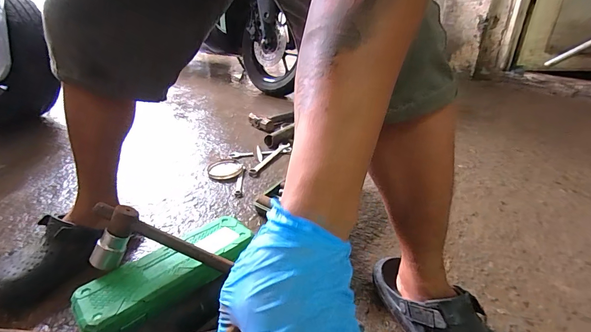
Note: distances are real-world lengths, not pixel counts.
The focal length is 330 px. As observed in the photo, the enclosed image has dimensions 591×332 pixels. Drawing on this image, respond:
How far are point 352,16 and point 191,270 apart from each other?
0.43 m

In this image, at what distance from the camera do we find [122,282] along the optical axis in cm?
47.3

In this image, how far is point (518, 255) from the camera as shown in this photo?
712 mm

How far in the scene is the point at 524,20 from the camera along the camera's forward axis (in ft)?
5.69

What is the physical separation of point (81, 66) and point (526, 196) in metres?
1.06

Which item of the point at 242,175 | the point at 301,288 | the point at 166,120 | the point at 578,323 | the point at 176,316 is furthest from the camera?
the point at 166,120

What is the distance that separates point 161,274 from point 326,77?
41.5cm

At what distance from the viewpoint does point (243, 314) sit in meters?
0.20

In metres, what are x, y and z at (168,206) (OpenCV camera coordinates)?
(-0.325, 0.103, 0.813)

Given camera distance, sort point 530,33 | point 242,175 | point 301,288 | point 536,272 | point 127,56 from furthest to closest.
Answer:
point 530,33 → point 242,175 → point 536,272 → point 127,56 → point 301,288

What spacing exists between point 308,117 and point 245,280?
0.383 ft

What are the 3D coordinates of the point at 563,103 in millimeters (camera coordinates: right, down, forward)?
(1342, -319, 1772)

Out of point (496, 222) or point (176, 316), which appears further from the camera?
point (496, 222)

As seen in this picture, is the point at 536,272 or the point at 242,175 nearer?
the point at 536,272

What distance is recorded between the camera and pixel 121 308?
1.435 ft

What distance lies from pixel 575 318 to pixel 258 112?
4.446 ft

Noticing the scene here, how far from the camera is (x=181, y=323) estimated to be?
1.600ft

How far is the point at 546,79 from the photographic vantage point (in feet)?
5.67

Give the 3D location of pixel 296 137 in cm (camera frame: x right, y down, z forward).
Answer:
(0.0, -2.0, 23.6)

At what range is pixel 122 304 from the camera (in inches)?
17.41

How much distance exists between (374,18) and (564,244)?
0.77m

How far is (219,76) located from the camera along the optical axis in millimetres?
2177

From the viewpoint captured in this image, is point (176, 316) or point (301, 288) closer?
point (301, 288)
